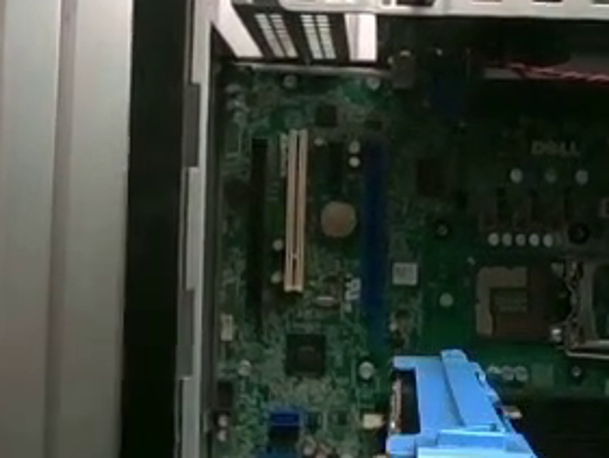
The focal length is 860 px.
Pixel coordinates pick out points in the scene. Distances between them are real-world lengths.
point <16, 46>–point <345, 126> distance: 0.19 m
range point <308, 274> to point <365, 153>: 0.07 m
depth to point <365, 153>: 0.46 m
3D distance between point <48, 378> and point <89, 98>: 0.16 m
